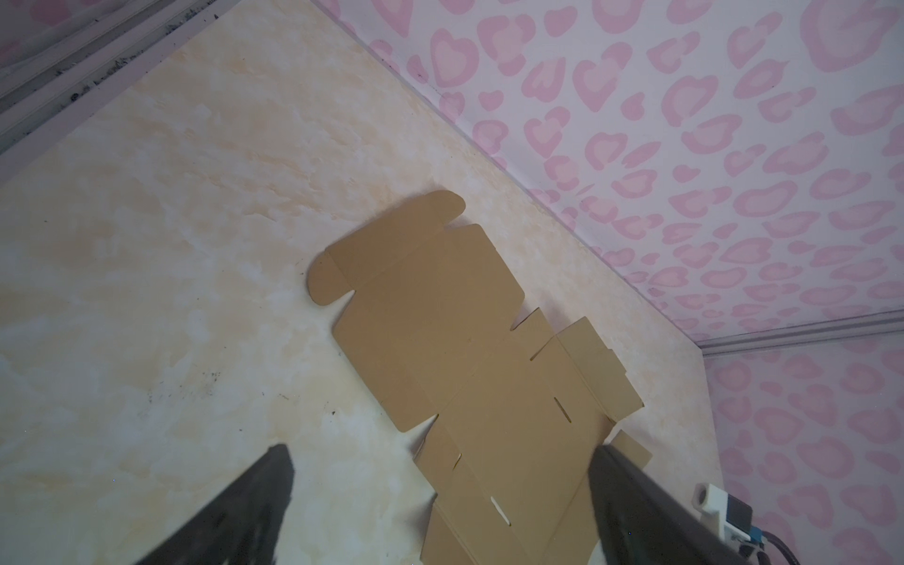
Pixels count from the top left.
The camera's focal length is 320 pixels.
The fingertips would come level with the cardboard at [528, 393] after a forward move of 24.8 cm.
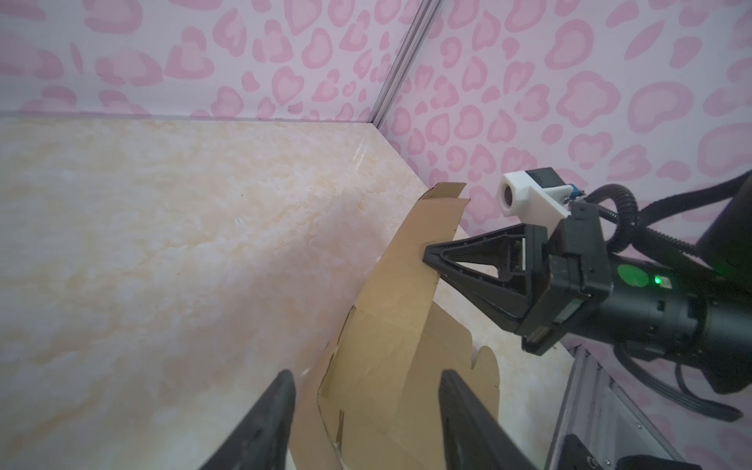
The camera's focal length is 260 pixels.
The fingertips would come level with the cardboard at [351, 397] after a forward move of 3.8 cm.
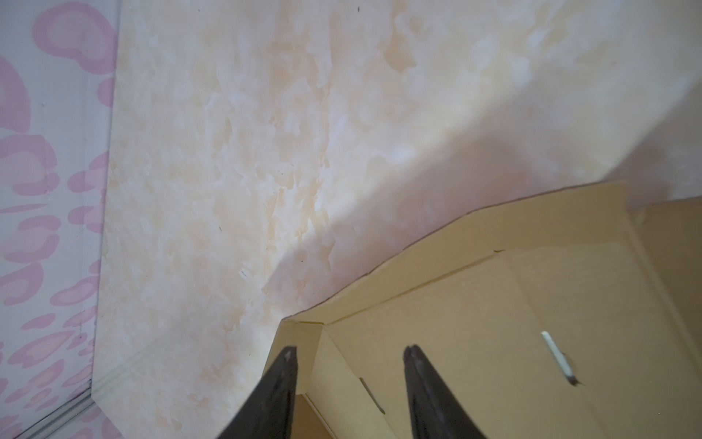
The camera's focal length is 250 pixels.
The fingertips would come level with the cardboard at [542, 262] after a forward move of 5.7 cm.
